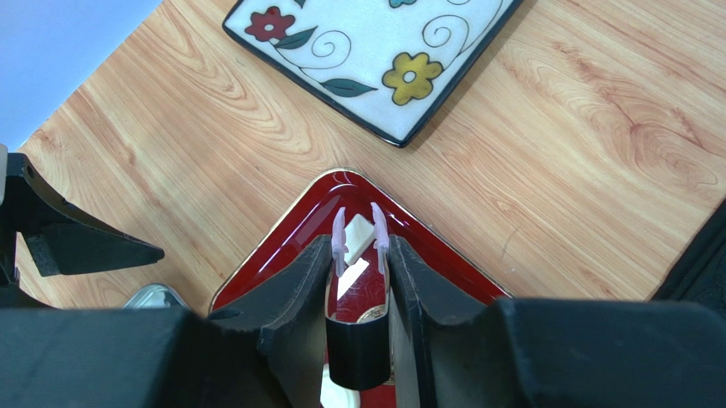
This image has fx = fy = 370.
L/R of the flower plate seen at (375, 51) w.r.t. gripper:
Right
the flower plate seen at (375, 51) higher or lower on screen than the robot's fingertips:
Higher
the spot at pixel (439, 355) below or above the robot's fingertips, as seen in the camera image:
Below
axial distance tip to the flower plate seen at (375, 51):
21.0 cm
